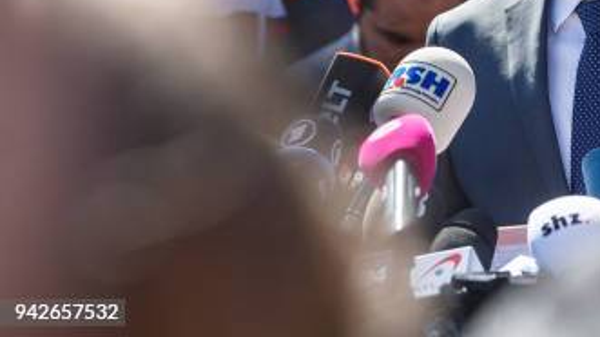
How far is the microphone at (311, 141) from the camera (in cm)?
564.1
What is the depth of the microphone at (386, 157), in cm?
493.7
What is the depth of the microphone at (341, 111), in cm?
603.1
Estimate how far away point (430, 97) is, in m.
5.695
